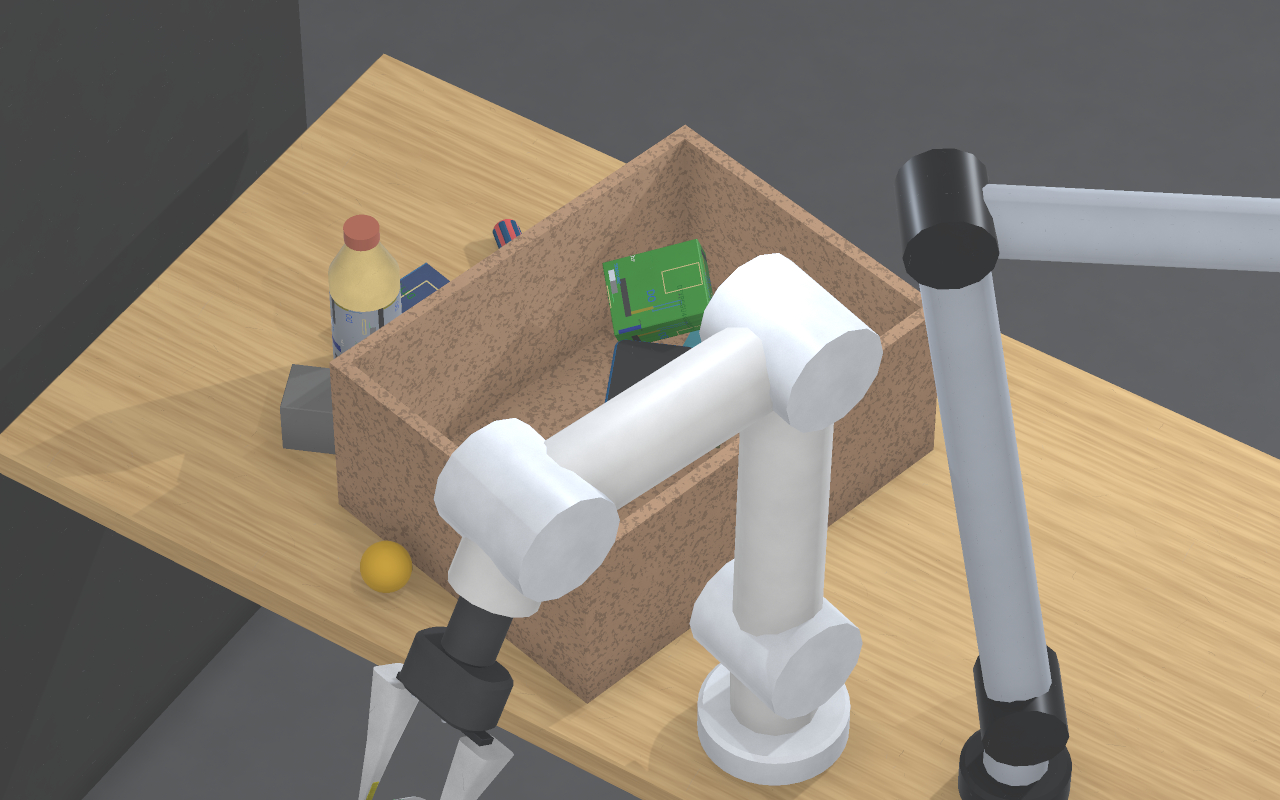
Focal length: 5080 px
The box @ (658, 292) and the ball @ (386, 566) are 0.33 m apart.
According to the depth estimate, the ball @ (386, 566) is 4.12 m from the camera.
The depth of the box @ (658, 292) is 4.22 m.
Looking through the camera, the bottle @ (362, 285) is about 4.21 m away.
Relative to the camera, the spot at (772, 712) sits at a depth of 3.98 m.
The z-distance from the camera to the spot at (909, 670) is 4.09 m.
